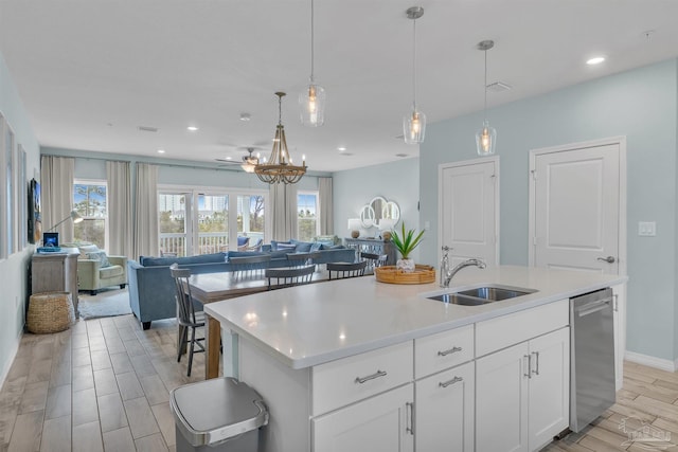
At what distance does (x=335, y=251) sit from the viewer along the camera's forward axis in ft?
19.1

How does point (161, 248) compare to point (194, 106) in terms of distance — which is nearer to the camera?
point (194, 106)

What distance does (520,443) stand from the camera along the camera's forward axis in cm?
188

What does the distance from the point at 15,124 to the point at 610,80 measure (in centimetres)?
581

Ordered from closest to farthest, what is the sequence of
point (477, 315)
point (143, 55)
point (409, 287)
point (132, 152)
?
1. point (477, 315)
2. point (409, 287)
3. point (143, 55)
4. point (132, 152)

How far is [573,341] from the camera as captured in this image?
2160mm

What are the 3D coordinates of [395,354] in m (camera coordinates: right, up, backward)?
(0.21, -0.46, -1.37)

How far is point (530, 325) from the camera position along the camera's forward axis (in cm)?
192

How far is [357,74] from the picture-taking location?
11.3ft

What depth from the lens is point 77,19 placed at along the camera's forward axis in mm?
2506

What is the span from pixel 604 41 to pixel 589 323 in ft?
6.99

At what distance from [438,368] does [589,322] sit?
1337 millimetres

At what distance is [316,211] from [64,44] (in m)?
7.61

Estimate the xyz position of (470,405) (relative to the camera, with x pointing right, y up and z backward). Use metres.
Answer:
(0.57, -0.78, -1.63)

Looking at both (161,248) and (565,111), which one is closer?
(565,111)

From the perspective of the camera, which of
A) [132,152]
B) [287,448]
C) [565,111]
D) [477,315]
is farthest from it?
[132,152]

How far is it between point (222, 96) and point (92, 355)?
114 inches

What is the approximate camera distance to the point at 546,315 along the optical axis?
201 cm

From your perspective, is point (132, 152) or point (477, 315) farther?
point (132, 152)

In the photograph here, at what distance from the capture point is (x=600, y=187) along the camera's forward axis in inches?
143

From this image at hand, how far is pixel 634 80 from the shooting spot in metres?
3.41

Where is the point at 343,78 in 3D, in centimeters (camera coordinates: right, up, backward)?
(4, 139, -356)

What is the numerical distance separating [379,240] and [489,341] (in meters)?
6.37
